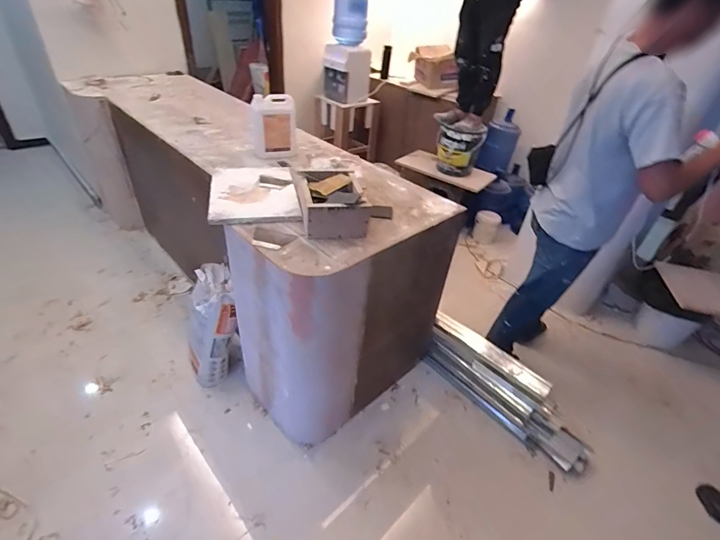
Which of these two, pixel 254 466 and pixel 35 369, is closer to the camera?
pixel 254 466

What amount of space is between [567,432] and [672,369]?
2.974ft

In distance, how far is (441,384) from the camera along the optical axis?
1787 mm

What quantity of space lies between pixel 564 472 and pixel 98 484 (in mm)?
1775

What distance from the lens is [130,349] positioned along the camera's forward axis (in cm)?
188.5

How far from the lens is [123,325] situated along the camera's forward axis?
201.8 cm

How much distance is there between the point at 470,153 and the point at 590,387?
5.140ft

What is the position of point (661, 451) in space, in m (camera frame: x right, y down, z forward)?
(1.400, 0.844, 1.759)

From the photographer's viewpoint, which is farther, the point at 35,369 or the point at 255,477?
the point at 35,369

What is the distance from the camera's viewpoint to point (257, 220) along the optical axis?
3.922 feet

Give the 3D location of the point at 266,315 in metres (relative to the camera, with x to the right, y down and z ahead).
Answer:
(-0.314, 0.154, 1.268)

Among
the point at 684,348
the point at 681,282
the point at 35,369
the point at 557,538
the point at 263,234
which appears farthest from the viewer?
the point at 684,348

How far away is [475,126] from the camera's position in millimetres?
2452

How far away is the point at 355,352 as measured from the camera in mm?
1363

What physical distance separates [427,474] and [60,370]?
66.15 inches

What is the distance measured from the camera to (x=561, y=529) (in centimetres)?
130.1

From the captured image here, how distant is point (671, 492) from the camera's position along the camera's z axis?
1663 millimetres

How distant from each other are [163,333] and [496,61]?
2.464m

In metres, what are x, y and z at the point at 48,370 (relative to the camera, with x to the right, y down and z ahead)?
(-1.413, 0.455, 1.718)

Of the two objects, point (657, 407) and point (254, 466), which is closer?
point (254, 466)

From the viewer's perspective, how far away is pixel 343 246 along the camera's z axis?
1.146 metres

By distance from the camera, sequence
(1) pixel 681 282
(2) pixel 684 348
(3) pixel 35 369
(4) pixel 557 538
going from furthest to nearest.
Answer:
(2) pixel 684 348 > (1) pixel 681 282 > (3) pixel 35 369 > (4) pixel 557 538

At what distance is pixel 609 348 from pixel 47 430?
271.2 cm
